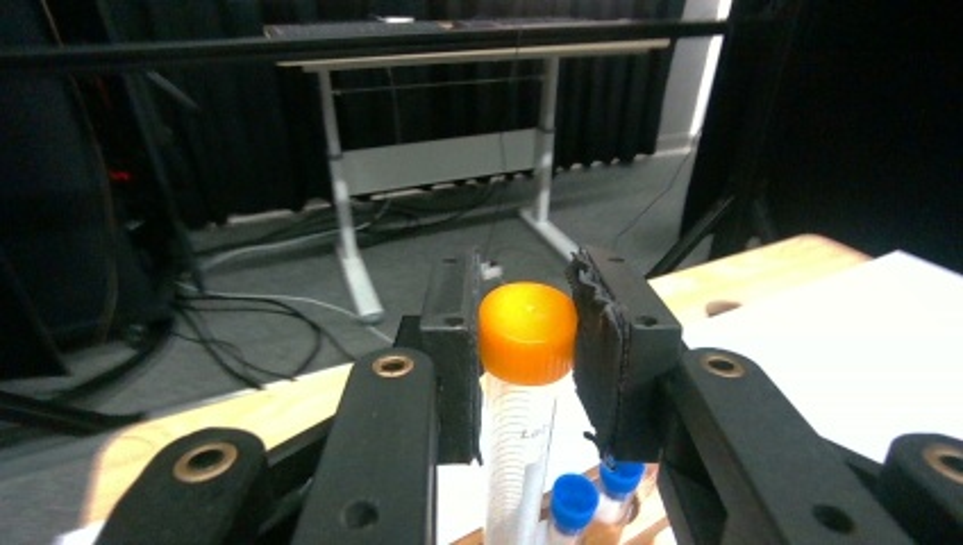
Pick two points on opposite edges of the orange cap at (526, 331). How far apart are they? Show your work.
Physical size ~ 2.0 cm
Edge pixels: (526, 282), (526, 384)
Size in the image = 384 - 282 = 102 px
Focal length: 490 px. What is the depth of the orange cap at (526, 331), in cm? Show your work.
Depth = focal length * physical size / size in the image = 490 * 2.0 / 102 = 9.6 cm
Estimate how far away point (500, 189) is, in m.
2.222
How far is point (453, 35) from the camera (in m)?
1.001
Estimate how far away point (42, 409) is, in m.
1.028
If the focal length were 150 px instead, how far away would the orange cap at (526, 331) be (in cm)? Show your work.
Depth = focal length * physical size / size in the image = 150 * 2.0 / 102 = 2.9 cm
